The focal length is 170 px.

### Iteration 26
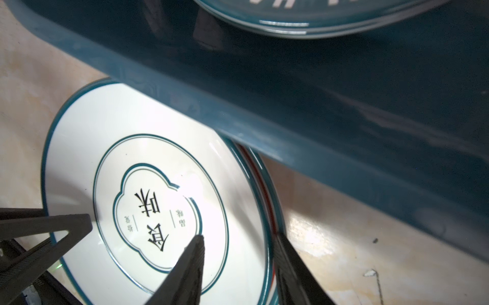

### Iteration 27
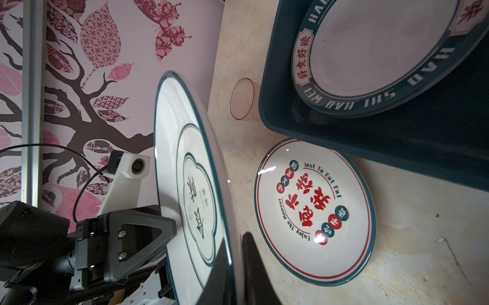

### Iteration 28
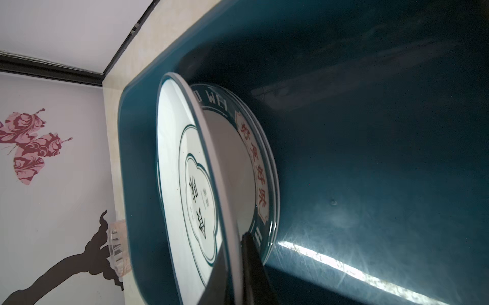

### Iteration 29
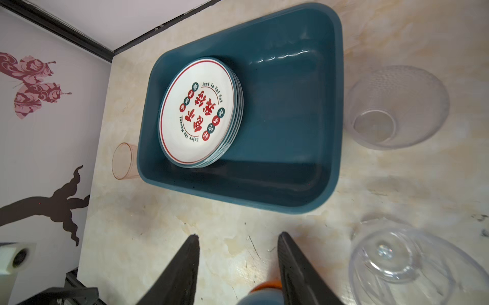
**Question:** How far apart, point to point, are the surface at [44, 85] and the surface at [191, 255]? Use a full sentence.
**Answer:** Going straight from the surface at [44, 85] to the surface at [191, 255] covers 76.3 centimetres.

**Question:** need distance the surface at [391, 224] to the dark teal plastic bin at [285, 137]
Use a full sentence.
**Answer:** The distance of the surface at [391, 224] from the dark teal plastic bin at [285, 137] is about 16.1 centimetres.

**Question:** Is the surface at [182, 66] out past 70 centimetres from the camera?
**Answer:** No

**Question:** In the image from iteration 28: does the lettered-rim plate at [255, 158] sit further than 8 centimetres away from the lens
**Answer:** Yes

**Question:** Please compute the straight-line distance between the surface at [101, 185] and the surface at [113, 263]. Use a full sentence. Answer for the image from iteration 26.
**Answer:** The distance from the surface at [101, 185] to the surface at [113, 263] is 7.0 centimetres.

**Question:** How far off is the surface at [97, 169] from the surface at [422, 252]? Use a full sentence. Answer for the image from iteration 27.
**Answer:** The surface at [97, 169] lies at a distance from the surface at [422, 252] of about 72.0 centimetres.

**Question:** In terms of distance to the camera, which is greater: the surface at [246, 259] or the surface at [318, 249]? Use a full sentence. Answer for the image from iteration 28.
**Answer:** Looking at the surface at [246, 259] and the surface at [318, 249], the one further back is the surface at [318, 249].

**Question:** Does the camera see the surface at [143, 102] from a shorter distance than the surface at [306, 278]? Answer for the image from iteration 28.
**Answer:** No

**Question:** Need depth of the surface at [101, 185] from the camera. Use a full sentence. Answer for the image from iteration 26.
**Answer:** The distance between the lens and the surface at [101, 185] is 15.0 centimetres.

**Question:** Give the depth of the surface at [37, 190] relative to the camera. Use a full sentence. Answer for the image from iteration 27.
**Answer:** The surface at [37, 190] is at a depth of 45.3 centimetres.

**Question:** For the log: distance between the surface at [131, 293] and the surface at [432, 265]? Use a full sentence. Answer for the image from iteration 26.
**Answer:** The 3D distance between the surface at [131, 293] and the surface at [432, 265] comes to 22.2 centimetres.

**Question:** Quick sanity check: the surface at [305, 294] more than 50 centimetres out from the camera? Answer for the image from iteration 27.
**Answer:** No

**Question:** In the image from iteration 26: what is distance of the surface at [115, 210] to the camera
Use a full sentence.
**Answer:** The surface at [115, 210] is at a depth of 15.1 centimetres.

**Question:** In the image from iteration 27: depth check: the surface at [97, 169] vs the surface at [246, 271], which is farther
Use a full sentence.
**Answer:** Between the surface at [97, 169] and the surface at [246, 271], the object deeper in the scene is the surface at [97, 169].

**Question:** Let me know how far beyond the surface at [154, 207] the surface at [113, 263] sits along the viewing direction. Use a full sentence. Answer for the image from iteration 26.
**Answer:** Seen from the camera, the surface at [113, 263] lies further off than the surface at [154, 207] by about 2.3 centimetres.

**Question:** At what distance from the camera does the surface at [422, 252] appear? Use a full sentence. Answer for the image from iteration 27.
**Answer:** The surface at [422, 252] lies at roughly 17.4 centimetres from the camera.

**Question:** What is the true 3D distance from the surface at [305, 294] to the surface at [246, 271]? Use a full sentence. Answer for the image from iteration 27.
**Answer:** The distance of the surface at [305, 294] from the surface at [246, 271] is about 29.3 centimetres.

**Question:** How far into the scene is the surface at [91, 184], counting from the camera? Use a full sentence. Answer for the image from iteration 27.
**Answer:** The estimated depth of the surface at [91, 184] from the camera is 53.2 centimetres.

